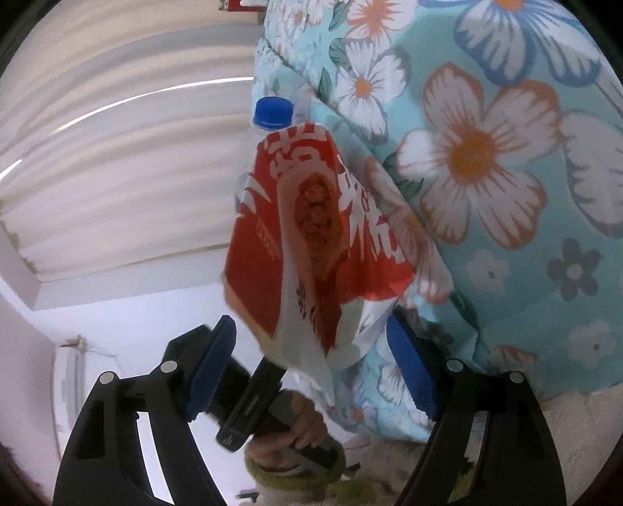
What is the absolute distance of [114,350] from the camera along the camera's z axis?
126.2 centimetres

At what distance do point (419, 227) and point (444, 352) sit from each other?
6.7cm

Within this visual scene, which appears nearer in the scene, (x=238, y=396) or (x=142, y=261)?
(x=238, y=396)

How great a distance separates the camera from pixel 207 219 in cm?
144.1

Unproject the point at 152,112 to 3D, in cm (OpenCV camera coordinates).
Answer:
(-74.2, -69.0, 80.9)

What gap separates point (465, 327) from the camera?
0.301ft

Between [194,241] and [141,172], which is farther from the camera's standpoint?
[194,241]

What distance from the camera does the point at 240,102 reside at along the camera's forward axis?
0.954 m

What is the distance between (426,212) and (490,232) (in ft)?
0.122

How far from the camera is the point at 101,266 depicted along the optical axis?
1313mm

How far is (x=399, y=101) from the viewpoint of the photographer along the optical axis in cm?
10.4

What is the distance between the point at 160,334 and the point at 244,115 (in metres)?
1.514

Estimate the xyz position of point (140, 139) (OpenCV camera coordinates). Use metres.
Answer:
(-0.871, -0.612, 0.913)

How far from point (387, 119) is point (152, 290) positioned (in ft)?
5.447

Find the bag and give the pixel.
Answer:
(312, 241)

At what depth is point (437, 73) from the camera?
0.244ft

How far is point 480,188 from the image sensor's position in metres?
0.076

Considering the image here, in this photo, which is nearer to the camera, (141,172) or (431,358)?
(431,358)
